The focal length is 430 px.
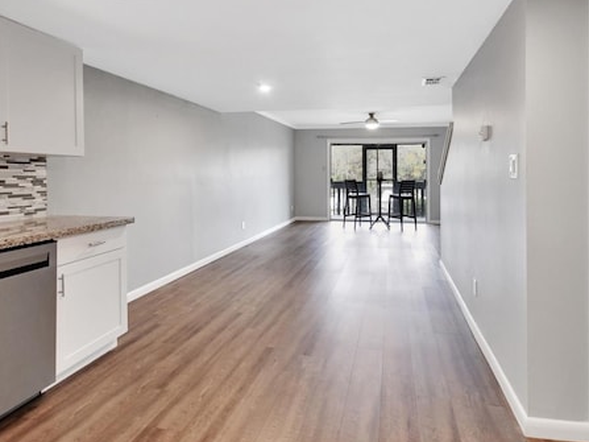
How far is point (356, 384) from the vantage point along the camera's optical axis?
2390 millimetres

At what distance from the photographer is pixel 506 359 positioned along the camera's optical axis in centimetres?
220

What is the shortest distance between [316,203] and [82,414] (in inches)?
346

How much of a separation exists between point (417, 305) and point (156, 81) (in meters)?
3.18

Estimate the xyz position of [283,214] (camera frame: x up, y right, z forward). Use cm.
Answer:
(15, -22, 979)

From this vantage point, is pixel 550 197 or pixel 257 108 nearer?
pixel 550 197

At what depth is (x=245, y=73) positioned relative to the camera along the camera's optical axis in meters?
3.71

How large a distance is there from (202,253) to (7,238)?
11.7 ft

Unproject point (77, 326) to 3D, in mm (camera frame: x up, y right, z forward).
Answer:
(-603, -1235, 2544)

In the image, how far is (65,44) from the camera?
2866 millimetres

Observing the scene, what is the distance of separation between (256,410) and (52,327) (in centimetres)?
117

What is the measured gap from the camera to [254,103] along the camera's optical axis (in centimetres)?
520

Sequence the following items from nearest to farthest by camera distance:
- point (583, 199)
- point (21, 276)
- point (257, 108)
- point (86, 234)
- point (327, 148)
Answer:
1. point (583, 199)
2. point (21, 276)
3. point (86, 234)
4. point (257, 108)
5. point (327, 148)

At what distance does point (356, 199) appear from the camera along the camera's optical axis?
397 inches

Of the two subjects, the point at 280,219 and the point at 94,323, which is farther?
the point at 280,219

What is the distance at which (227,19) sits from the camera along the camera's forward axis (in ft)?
8.10

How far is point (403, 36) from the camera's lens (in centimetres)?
268

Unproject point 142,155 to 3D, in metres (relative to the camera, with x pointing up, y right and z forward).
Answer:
(0.65, -1.49, 4.36)

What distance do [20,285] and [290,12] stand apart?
1.95 meters

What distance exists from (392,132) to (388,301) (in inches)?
272

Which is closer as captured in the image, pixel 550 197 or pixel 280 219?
pixel 550 197

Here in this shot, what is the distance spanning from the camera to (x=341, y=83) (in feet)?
13.6

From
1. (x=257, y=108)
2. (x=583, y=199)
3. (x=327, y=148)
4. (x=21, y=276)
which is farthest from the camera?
(x=327, y=148)
